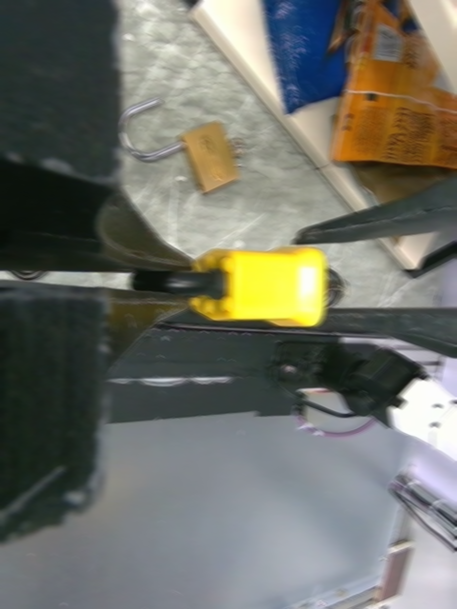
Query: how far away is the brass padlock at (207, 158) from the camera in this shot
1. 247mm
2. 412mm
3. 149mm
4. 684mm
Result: 2
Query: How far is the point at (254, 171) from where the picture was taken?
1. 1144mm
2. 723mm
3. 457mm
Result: 3
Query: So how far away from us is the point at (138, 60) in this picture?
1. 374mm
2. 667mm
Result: 1
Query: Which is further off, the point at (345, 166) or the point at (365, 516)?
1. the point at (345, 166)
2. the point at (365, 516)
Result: 2
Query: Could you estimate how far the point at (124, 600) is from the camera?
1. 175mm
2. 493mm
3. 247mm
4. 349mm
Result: 2
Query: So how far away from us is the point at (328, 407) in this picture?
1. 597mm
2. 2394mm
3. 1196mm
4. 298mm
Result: 1
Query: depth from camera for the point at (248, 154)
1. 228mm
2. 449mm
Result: 2
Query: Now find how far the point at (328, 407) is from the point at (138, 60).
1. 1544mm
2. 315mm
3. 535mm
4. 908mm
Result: 3
